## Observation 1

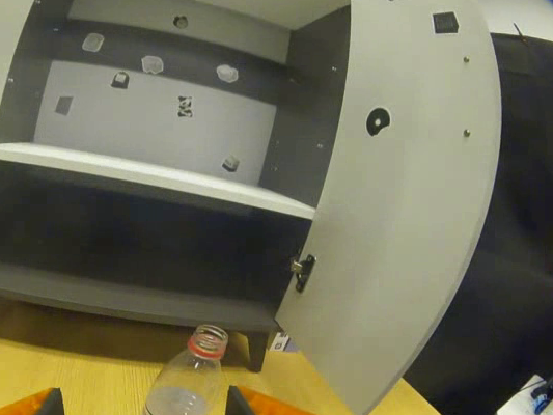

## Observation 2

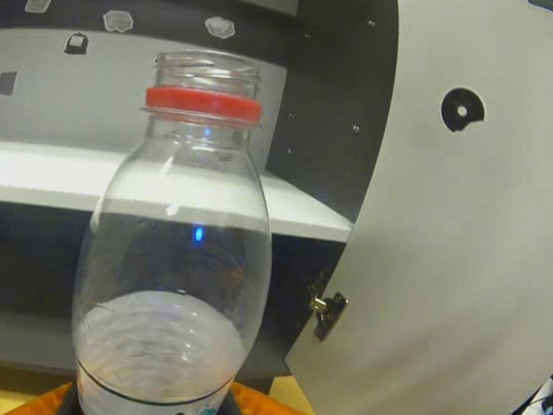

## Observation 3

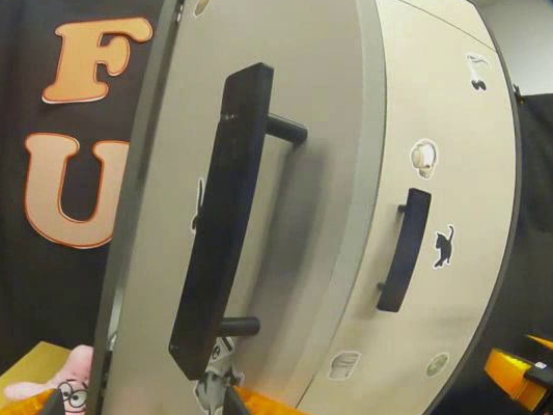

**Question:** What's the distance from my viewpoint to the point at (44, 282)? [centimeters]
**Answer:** It's 64.2 cm away.

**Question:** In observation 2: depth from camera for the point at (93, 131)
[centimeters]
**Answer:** That's 43.3 cm.

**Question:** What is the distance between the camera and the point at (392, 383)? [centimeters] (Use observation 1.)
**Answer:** That's 28.2 cm.

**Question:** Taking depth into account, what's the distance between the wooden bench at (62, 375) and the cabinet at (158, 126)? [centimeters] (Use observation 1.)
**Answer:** approx 54.3 cm

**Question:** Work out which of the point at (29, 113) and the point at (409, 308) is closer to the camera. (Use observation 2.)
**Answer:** I'd say the point at (409, 308).

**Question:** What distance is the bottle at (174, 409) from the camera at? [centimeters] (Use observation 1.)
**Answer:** About 20.6 cm from the camera.

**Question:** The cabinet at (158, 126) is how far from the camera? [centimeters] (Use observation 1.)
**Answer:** Approximately 62.3 cm.

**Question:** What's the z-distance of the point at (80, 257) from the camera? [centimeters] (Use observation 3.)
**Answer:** About 67.2 cm.

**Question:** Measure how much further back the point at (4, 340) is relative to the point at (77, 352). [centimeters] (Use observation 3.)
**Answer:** The gap is 20.5 cm.

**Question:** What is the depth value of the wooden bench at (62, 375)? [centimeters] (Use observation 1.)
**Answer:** It's about 31.2 cm away.

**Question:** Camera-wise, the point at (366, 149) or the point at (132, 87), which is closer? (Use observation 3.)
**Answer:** The point at (366, 149), by the look of it.

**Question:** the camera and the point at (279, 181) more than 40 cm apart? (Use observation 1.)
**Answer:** Yes

